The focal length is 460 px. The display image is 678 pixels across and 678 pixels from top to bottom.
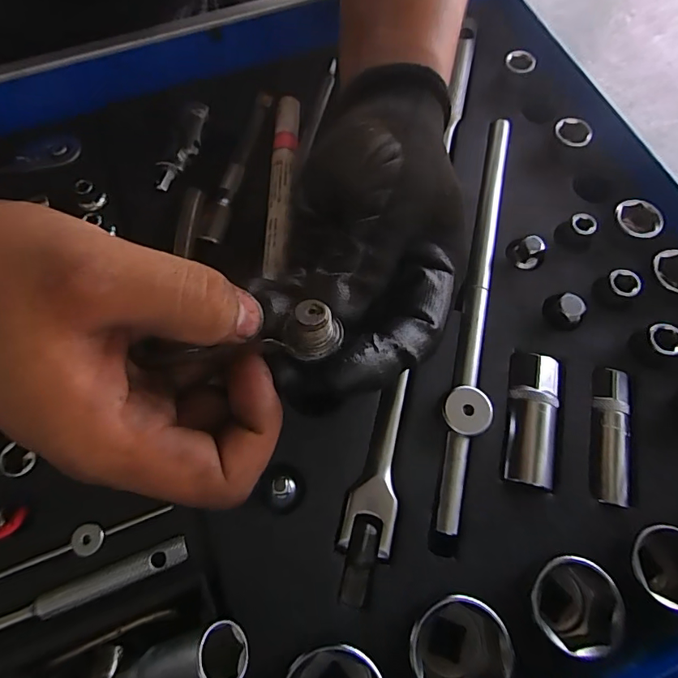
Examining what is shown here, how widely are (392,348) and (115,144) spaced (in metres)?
0.23

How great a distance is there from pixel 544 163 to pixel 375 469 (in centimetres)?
20.9

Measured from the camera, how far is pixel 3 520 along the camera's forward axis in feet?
0.68

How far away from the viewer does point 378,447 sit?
22.0 cm

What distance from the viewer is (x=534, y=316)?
0.794 ft

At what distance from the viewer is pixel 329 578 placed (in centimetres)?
19.9

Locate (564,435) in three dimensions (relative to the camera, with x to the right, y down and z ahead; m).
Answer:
(0.108, 0.046, 0.220)

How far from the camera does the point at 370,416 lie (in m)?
0.22

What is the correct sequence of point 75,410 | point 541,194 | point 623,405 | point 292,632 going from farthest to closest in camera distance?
point 541,194 > point 623,405 > point 292,632 > point 75,410

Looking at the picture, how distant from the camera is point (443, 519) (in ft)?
0.68

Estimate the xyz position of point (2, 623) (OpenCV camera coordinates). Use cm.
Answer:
(-14.2, 12.0, 19.4)

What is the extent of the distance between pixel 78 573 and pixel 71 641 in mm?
26

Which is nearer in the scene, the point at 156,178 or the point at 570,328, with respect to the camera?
the point at 570,328

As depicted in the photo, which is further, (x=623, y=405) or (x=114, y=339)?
(x=623, y=405)

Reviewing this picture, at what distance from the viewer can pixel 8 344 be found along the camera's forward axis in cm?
12.2

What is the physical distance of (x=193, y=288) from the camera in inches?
5.32

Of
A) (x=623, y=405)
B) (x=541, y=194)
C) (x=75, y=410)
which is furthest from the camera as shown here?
(x=541, y=194)

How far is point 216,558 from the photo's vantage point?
20.1 centimetres

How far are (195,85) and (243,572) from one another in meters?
0.29

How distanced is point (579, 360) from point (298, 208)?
163 mm

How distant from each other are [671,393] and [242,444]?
8.19 inches

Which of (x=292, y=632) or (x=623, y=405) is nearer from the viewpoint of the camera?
(x=292, y=632)

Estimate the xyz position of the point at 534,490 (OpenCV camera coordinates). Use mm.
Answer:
(89, 69, 210)
